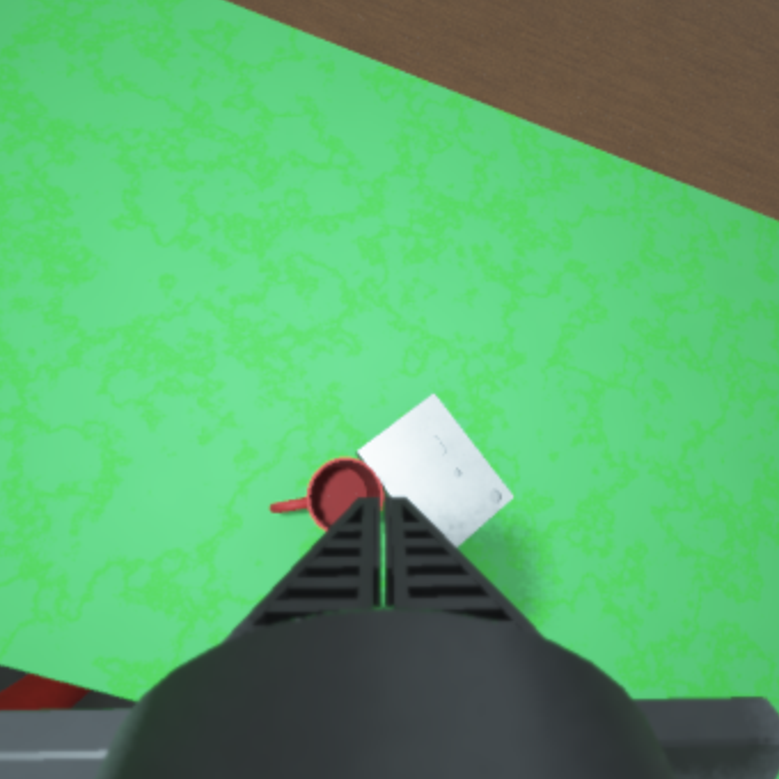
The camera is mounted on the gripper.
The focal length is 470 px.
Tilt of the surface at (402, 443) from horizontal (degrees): 0
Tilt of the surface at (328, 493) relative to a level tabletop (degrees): 0
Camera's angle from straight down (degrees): 16
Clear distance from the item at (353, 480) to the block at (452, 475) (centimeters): 0.8
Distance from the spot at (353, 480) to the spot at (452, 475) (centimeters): 11.0
